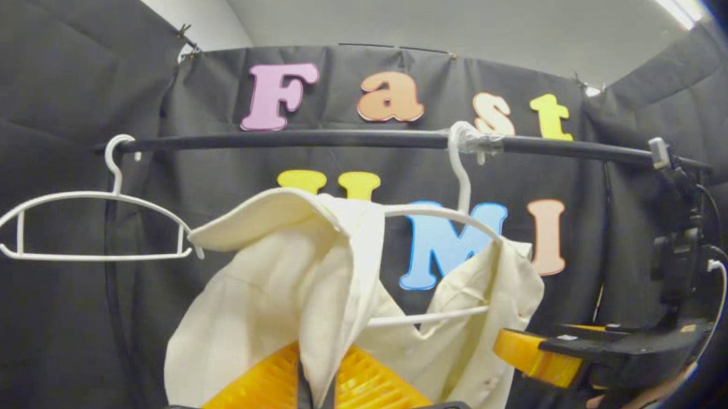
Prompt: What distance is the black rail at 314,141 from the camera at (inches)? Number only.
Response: 12.2

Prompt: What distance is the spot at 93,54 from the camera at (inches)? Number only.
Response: 23.4

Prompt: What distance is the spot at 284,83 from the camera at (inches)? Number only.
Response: 42.0

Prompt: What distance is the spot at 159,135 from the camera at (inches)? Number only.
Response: 38.7

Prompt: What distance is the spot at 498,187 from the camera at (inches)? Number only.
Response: 37.8

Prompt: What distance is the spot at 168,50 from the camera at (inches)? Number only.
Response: 39.4

